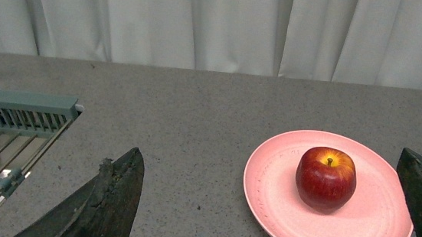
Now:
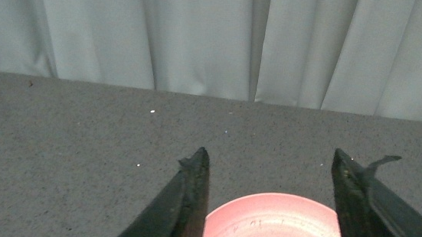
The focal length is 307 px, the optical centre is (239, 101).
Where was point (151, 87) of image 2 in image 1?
[192, 67]
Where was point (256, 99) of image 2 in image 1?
[279, 74]
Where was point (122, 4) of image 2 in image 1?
out of view
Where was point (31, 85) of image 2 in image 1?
[93, 67]
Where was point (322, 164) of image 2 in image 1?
[337, 117]
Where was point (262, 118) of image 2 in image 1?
[286, 87]
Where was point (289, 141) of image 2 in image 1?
[309, 102]
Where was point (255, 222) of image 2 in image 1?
[294, 151]
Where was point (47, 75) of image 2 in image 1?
[104, 60]
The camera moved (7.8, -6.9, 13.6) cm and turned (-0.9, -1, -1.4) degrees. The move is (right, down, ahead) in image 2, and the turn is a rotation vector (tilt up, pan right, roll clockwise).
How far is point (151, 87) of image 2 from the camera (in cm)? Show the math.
Same point in image 1: (192, 67)
Lens distortion: small
With the camera's turn undone = (192, 67) rotated by (0.9, 1, 1.4) degrees = (198, 61)
Shift in x = 198 - 151 = 47 px
Pixels from centre = 198 - 239 = -41 px
Depth = (focal length * move right - pixels from centre * move ahead) / shift = (307 * 7.8 - (-41) * 13.6) / 47 = (2394.6 - (-557.6)) / 47 = 2952.2 / 47 = 62.8 cm
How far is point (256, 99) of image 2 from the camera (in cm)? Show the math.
Same point in image 1: (279, 74)
Lens distortion: small
With the camera's turn undone = (279, 74) rotated by (0.9, 1, 1.4) degrees = (285, 70)
Shift in x = 285 - 256 = 29 px
Pixels from centre = 285 - 239 = 46 px
Depth = (focal length * move right - pixels from centre * move ahead) / shift = (307 * 7.8 - 46 * 13.6) / 29 = (2394.6 - 625.6) / 29 = 1769 / 29 = 61.0 cm
